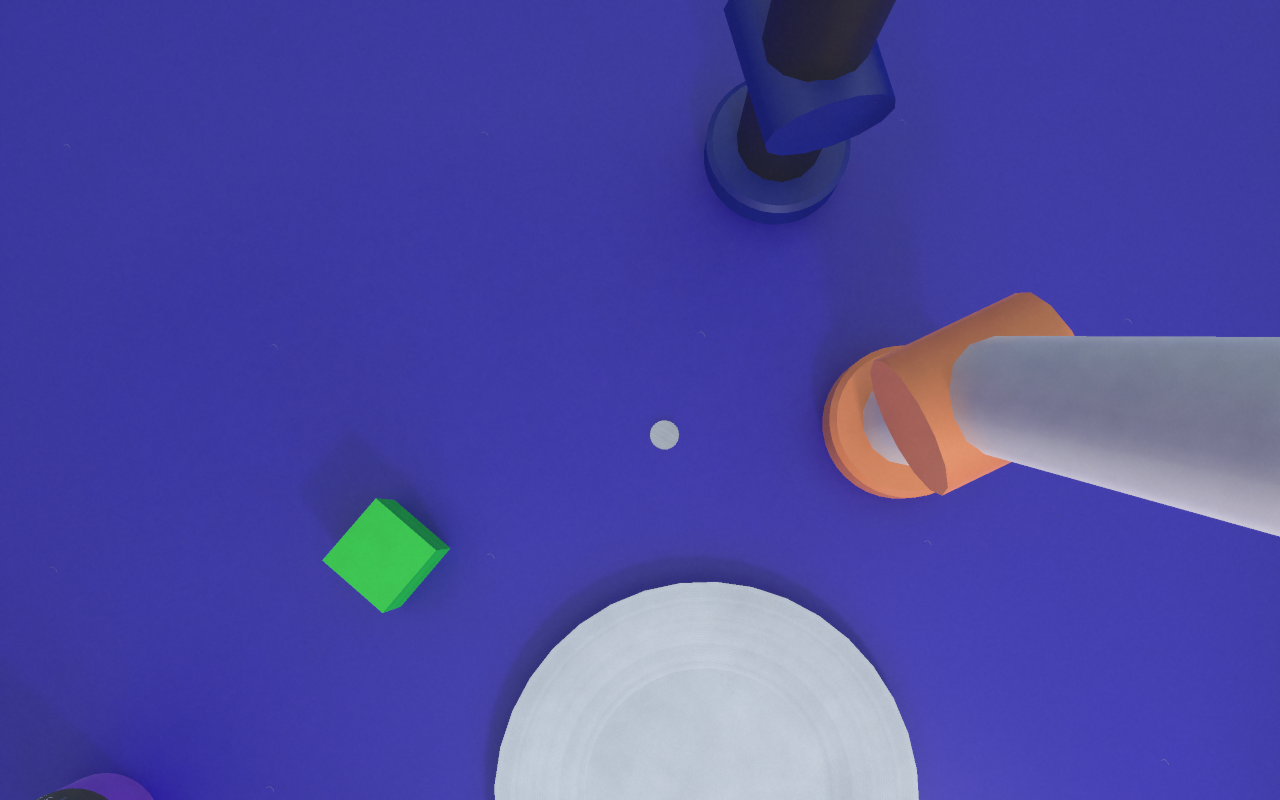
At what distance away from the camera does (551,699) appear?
68.1cm

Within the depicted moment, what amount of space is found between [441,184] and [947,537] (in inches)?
16.50

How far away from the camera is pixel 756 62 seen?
1.834 ft

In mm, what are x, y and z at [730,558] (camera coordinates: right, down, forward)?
(60, 105, 706)

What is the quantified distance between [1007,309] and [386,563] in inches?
15.40

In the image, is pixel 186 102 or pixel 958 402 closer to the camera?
pixel 958 402

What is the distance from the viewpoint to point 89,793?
646 mm

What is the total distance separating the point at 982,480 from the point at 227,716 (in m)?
0.522

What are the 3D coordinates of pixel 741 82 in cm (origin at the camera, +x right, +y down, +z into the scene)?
(7.1, -22.2, 74.3)

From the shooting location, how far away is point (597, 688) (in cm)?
68.7

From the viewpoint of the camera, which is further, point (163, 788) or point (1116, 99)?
point (1116, 99)

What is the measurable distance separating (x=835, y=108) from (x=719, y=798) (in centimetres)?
43.2

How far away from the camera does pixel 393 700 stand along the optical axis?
696 mm

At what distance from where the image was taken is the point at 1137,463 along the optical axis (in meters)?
0.343

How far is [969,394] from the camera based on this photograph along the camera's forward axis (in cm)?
47.4

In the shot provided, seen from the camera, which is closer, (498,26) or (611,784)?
(611,784)

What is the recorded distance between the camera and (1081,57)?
745mm

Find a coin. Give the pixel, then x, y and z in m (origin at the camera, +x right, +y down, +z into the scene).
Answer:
[664,434], at (0.016, 0.023, 0.713)
